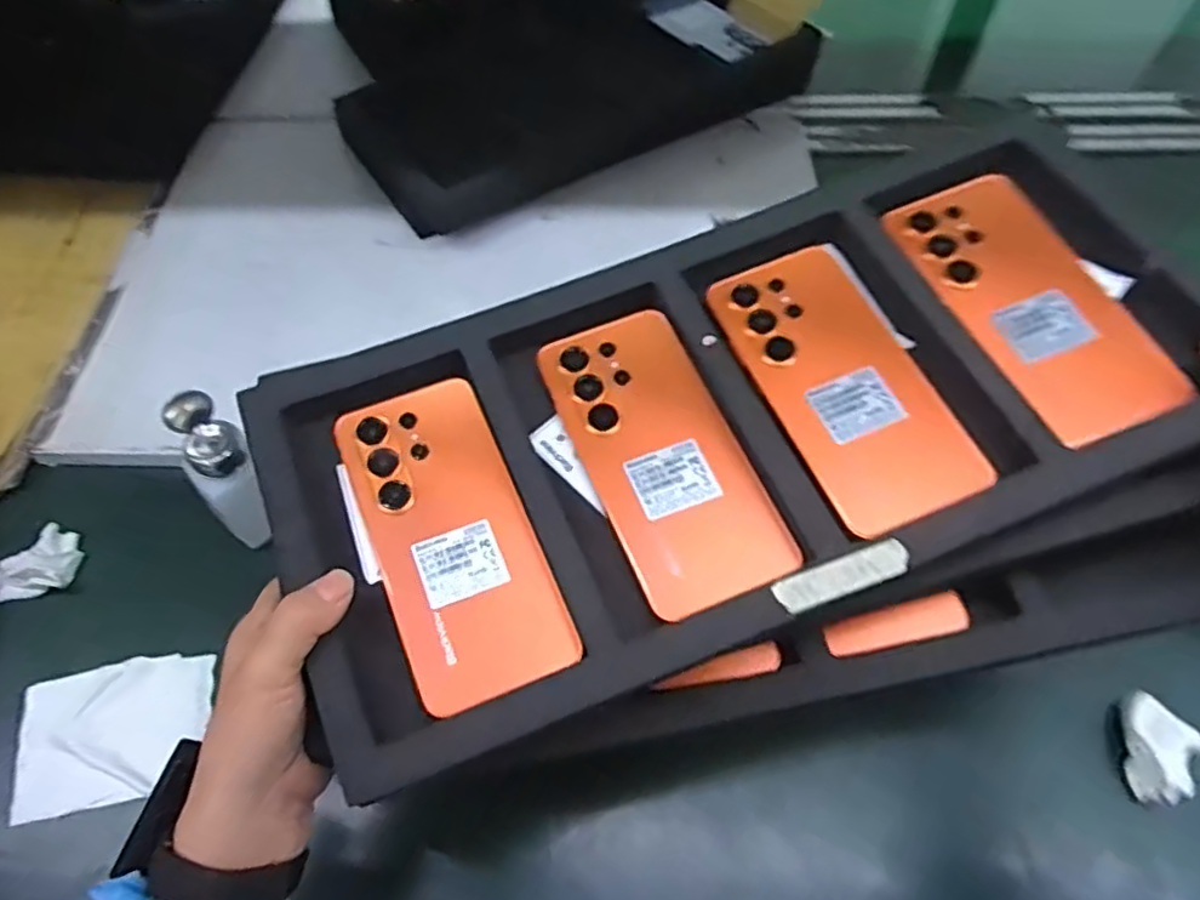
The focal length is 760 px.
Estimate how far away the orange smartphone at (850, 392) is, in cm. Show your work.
Edges: (763, 263), (930, 513)
Physical span across the line of sight ~ 15.7 cm
Span in pixels = sqrt((930 - 763)**2 + (513 - 263)**2) = 301 px
Distance = focal length * physical span / span in pixels = 760 * 15.7 / 301 = 39.6 cm
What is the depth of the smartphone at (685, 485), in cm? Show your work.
Edges: (601, 325), (734, 597)
Physical span across the line of sight ~ 15.6 cm
Span in pixels = sqrt((734 - 601)**2 + (597 - 325)**2) = 303 px
Distance = focal length * physical span / span in pixels = 760 * 15.6 / 303 = 39.1 cm
